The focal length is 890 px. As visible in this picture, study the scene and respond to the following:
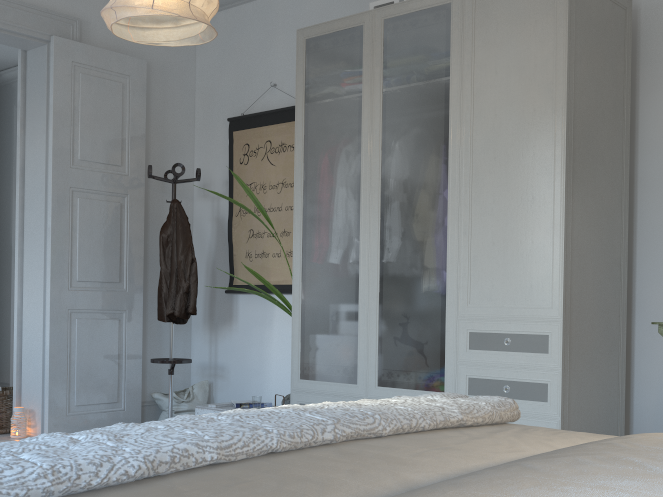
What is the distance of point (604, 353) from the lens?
3735 millimetres

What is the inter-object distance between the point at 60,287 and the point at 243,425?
389cm

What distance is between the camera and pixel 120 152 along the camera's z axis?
549cm

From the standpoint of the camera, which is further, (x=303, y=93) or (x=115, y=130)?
(x=115, y=130)

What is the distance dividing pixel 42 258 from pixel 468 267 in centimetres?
268

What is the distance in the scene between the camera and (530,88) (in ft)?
11.8

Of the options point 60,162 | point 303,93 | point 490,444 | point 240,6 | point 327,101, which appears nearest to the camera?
point 490,444

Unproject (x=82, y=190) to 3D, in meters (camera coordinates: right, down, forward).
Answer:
(-1.48, -0.34, 5.27)

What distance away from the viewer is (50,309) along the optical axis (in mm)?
5067

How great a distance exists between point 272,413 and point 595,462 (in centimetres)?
67

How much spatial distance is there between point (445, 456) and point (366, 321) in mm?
2532

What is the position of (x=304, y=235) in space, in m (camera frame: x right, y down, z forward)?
(-0.22, -0.10, 7.33)

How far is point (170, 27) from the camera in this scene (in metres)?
2.75

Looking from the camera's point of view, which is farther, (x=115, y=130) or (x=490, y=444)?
(x=115, y=130)

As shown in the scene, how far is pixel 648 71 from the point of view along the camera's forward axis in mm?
4056

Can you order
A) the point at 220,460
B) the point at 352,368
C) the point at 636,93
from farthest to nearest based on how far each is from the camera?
the point at 352,368
the point at 636,93
the point at 220,460

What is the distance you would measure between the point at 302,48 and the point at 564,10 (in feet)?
4.52

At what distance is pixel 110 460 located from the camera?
125 cm

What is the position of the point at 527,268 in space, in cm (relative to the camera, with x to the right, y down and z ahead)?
(78, 8, 355)

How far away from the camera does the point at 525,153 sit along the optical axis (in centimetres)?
360

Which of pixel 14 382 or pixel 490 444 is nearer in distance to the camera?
pixel 490 444

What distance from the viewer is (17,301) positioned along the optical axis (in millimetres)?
5299

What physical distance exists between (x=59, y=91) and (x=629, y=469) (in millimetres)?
4662
